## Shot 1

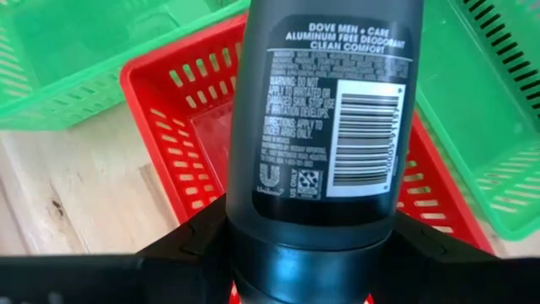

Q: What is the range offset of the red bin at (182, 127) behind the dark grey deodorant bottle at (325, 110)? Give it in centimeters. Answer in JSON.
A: {"answer_cm": 9.9}
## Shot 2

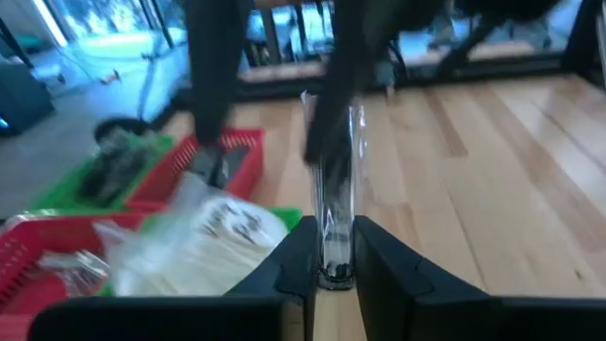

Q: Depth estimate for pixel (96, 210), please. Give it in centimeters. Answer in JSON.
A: {"answer_cm": 34.7}
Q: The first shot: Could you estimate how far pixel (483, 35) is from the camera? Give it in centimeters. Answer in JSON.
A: {"answer_cm": 18.7}
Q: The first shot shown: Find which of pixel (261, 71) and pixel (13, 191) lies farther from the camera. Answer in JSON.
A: {"answer": "pixel (13, 191)"}
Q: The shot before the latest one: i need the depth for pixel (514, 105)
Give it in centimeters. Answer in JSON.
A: {"answer_cm": 18.6}
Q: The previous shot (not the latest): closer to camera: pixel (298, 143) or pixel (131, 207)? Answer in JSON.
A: {"answer": "pixel (298, 143)"}
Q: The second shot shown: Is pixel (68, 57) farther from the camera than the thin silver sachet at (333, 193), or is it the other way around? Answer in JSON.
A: {"answer": "pixel (68, 57)"}
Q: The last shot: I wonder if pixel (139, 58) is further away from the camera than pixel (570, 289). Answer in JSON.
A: {"answer": true}
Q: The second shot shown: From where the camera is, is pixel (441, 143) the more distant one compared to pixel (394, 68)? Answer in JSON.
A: {"answer": false}
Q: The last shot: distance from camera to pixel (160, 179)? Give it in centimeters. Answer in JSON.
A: {"answer_cm": 38.1}
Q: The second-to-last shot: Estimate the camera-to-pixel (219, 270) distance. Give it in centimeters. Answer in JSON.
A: {"answer_cm": 7.3}
